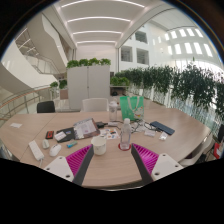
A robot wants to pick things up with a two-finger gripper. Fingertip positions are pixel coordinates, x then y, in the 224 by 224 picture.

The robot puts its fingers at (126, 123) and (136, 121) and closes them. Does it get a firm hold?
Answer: No

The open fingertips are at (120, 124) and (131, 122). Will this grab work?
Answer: Yes

